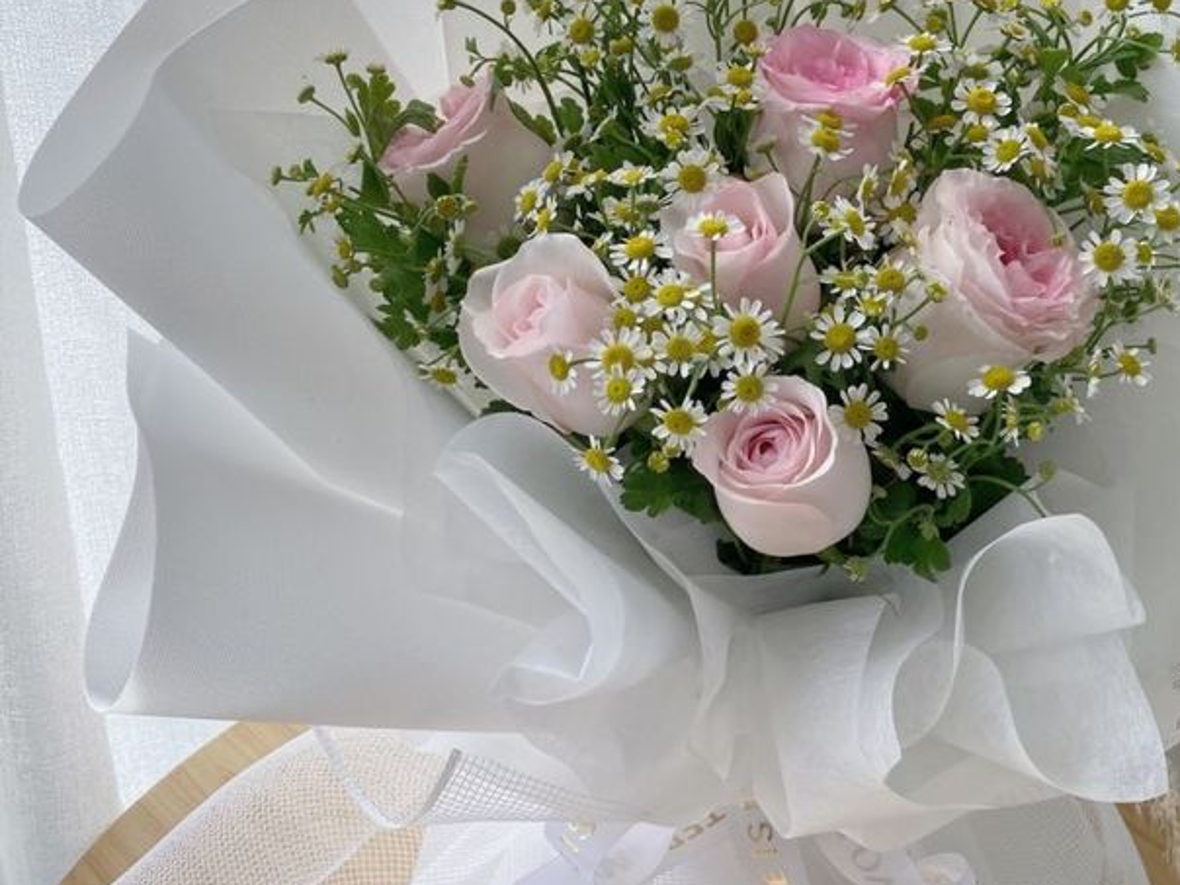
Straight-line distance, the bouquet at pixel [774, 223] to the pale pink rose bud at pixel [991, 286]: 6.5 cm.
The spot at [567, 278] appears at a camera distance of 77.1 cm.
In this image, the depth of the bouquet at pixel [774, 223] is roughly 77.5 cm.
